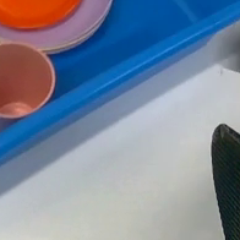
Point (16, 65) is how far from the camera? approximately 0.524 metres
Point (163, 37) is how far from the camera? approximately 0.683 metres
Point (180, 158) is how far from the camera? approximately 0.625 metres
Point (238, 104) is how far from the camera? approximately 0.667 metres
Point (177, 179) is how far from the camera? approximately 0.614 metres
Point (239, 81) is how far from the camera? approximately 0.681 metres
